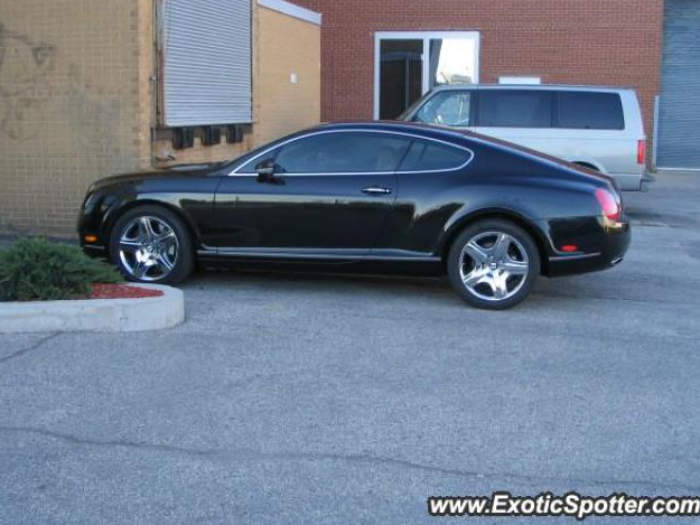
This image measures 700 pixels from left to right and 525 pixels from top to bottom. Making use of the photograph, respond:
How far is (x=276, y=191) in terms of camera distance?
338 inches

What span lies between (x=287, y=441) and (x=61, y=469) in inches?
45.5

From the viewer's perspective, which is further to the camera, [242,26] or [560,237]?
[242,26]

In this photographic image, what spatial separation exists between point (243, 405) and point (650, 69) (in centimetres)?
2002

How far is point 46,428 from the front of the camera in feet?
17.6

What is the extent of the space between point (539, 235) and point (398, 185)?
4.17 ft

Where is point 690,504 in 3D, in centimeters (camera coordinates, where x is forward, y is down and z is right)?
(446, 111, 156)

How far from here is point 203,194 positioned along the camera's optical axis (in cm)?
868

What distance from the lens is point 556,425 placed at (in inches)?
215

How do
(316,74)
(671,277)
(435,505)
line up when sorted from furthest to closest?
(316,74)
(671,277)
(435,505)

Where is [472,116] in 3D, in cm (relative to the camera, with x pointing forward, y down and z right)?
(1490, -223, 187)

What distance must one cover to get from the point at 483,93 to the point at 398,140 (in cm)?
675

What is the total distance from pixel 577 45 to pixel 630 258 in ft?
43.3

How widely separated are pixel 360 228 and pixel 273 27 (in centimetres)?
999

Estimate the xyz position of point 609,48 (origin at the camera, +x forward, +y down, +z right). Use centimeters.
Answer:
(2336, -513, 624)

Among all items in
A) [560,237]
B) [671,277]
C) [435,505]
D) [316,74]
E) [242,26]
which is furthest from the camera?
[316,74]

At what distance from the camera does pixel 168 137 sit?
40.9ft

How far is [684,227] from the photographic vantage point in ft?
47.7

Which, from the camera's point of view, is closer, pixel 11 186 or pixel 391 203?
pixel 391 203

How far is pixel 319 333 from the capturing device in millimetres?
7422

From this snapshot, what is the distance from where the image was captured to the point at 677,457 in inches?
198

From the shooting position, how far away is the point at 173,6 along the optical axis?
12391 mm
